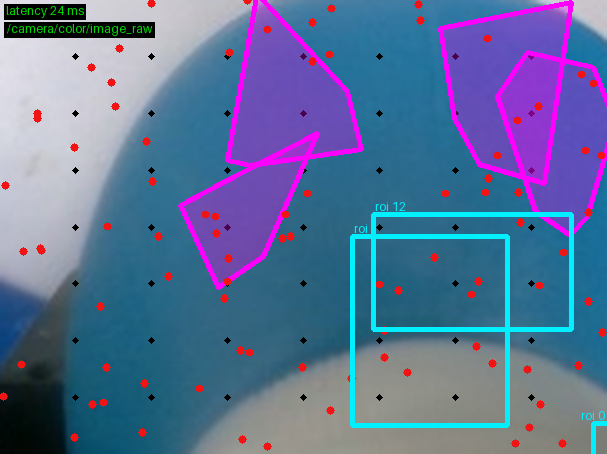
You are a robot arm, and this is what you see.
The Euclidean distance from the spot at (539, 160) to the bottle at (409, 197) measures 1.5 cm.
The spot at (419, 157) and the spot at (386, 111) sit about 0.7 cm from each other.
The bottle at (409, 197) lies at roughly 7.9 cm from the camera.
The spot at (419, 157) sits 8.0 cm from the camera.
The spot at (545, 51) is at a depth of 9.1 cm.
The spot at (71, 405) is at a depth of 8.9 cm.
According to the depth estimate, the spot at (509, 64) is 8.8 cm from the camera.
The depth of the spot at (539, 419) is 6.1 cm.
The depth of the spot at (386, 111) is 8.3 cm.
